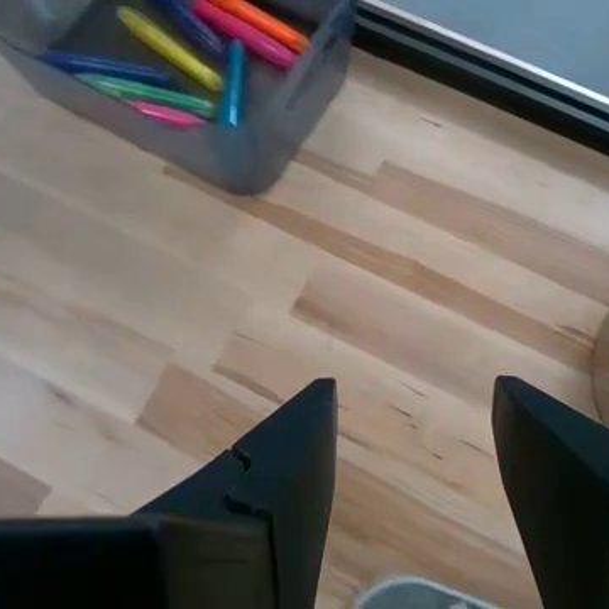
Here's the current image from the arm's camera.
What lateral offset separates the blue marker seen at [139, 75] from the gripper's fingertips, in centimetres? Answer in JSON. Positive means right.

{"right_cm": -15.5}

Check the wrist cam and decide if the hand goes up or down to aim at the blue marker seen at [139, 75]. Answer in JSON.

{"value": "up"}

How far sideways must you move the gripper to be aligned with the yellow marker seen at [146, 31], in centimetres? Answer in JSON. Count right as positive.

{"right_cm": -15.5}

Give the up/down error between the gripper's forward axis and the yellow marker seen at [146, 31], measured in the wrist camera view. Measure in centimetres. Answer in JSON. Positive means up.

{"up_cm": 9.9}

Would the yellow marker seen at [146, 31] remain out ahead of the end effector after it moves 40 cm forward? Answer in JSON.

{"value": false}

